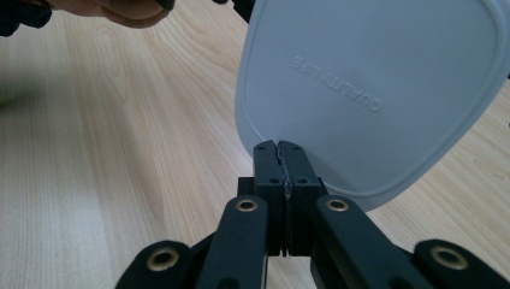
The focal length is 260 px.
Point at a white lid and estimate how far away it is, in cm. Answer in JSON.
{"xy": [372, 75], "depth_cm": 8.2}
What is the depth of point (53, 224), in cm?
19.1
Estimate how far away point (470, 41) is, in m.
0.068
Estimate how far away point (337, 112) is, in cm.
9.2
